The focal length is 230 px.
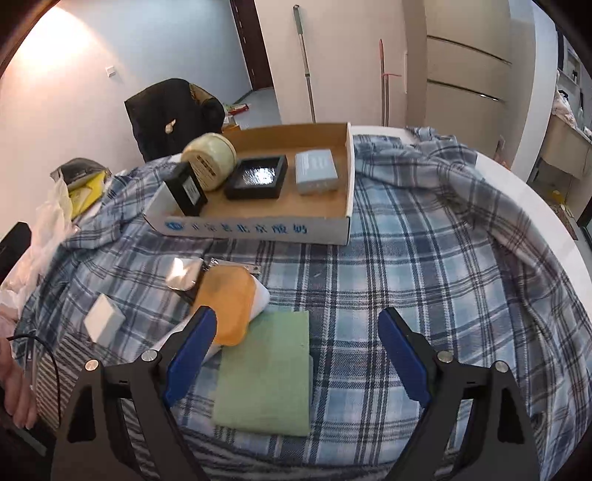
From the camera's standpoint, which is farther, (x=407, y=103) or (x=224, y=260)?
(x=407, y=103)

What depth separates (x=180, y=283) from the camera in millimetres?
163

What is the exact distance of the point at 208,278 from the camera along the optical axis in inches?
6.54

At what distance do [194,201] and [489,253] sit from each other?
0.337m

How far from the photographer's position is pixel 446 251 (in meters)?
0.186

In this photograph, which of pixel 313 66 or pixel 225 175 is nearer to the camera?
pixel 225 175

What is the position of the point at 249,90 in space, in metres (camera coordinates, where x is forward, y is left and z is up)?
(3.461, 0.837, 2.910)

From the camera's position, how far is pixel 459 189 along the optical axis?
0.190 m

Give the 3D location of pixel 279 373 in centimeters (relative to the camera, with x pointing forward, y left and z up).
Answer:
(14.1, 1.0, -8.8)

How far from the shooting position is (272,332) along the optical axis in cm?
16.4

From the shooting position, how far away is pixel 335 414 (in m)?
0.123

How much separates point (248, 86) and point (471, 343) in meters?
4.556

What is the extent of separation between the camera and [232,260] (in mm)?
219

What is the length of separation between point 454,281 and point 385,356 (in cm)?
9.5

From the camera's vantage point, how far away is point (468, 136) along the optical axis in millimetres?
880

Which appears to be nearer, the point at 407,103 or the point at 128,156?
the point at 407,103

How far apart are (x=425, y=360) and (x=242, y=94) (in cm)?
424.9

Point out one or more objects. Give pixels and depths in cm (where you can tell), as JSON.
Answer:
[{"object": "pale blue box", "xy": [316, 170], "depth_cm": 25.1}, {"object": "orange case", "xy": [226, 303], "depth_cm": 15.0}, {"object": "black square tray", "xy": [257, 178], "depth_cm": 27.1}, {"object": "black block", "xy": [187, 192], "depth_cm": 23.7}, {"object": "cream jar", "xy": [211, 155], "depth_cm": 24.4}, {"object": "white square box", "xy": [104, 320]}]
